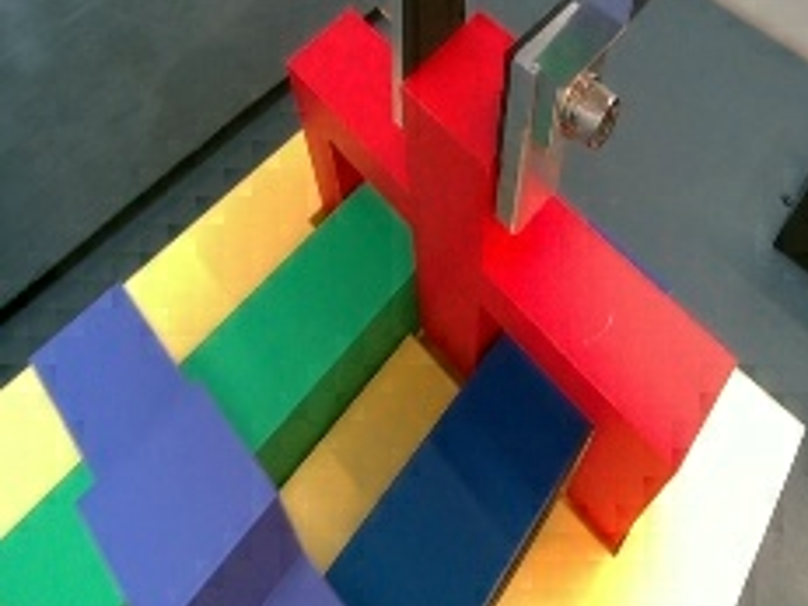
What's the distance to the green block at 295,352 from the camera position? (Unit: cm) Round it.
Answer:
18
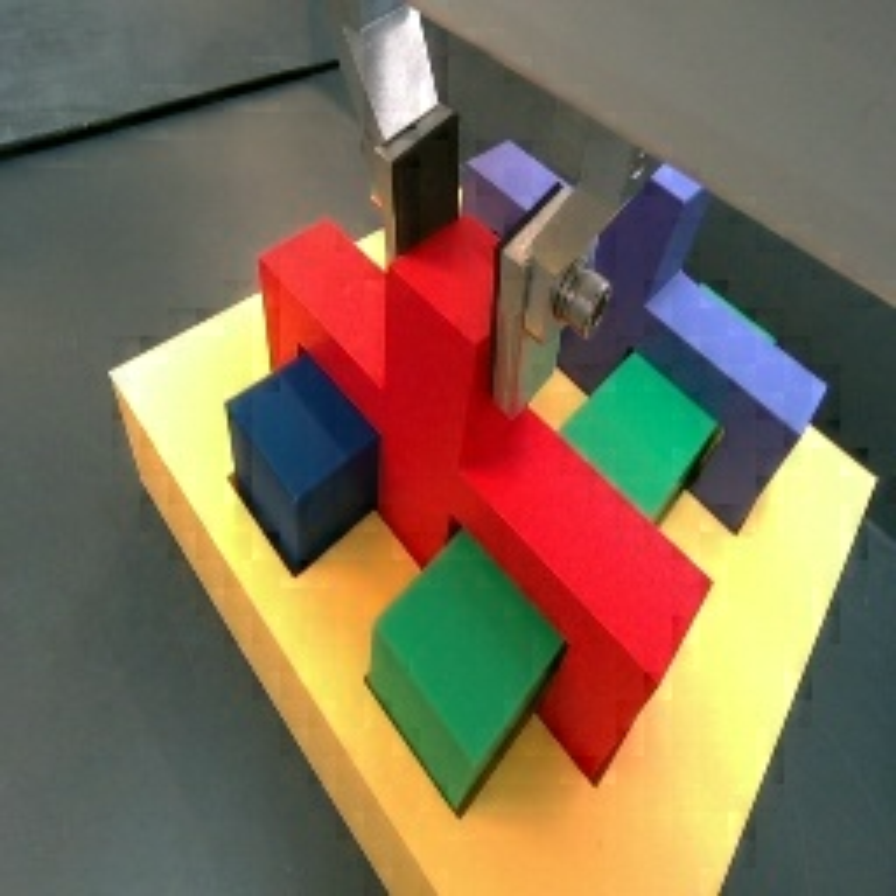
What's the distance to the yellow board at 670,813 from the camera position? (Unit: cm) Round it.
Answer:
15
